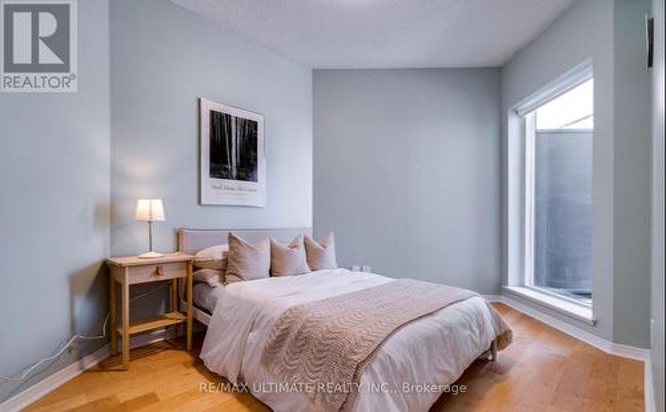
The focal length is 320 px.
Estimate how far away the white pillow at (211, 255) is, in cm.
266.8
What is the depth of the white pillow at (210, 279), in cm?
259.6
